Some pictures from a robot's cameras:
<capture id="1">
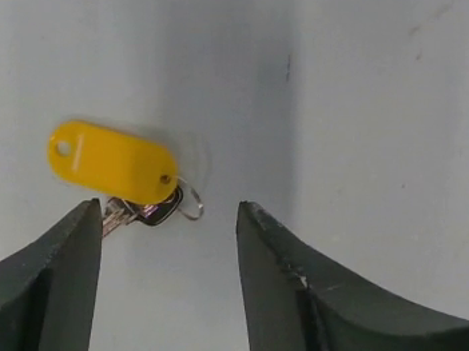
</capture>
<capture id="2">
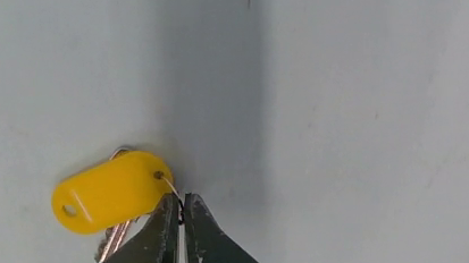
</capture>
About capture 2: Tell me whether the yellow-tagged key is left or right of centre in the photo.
left
